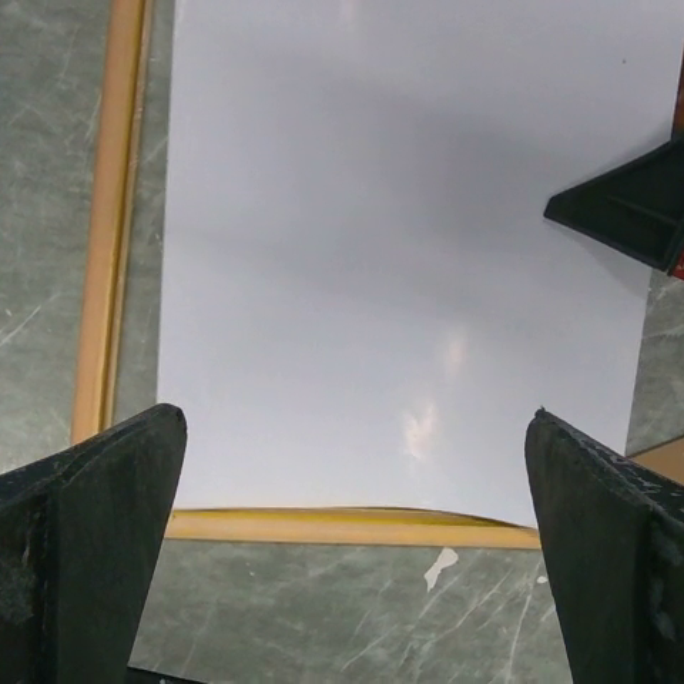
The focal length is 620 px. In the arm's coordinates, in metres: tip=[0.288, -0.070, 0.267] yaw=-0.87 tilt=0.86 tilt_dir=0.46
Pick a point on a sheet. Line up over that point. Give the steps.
Sheet: pixel (389, 314)
Spot straight below the gripper: (262, 350)
Gap right in the picture ≈ 0.085 m
Gap up in the picture ≈ 0.023 m
Picture right, in the arm's axes = (cos(yaw), sin(yaw)) = (cos(-0.87), sin(-0.87)) = (0.645, -0.764)
Picture up, in the arm's axes = (-sin(yaw), cos(yaw)) = (0.764, 0.645)
Move = gap right × picture right + gap up × picture up = 0.085 × (0.645, -0.764) + 0.023 × (0.764, 0.645) = (0.072, -0.050) m
Goal = tip + move = (0.288, -0.070) + (0.072, -0.050) = (0.360, -0.120) m
Distance to move = √(0.072² + (-0.050)²) = 0.088 m
Lined up before moving (within 0.02 m)? 0.088 ≥ 0.02, so no
